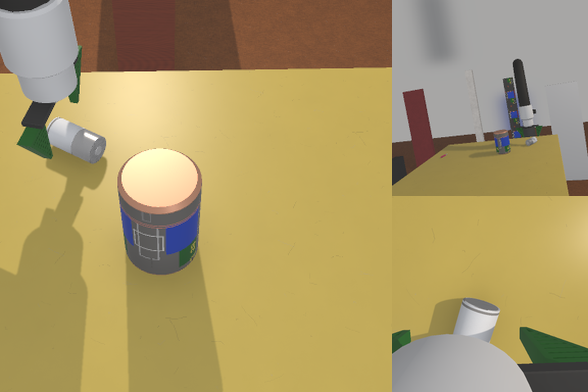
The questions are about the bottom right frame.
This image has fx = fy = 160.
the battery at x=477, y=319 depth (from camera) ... 5 in.
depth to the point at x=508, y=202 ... 6 in.
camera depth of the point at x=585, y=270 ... 6 in.
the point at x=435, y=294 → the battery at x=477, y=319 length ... 2 in.
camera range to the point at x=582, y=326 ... 7 in.
